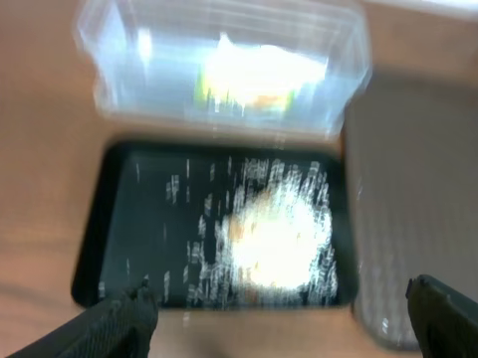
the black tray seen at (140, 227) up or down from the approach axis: down
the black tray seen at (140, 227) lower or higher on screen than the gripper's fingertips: higher
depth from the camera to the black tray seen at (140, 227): 13.9 inches
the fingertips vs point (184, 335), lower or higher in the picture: higher
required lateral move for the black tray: left
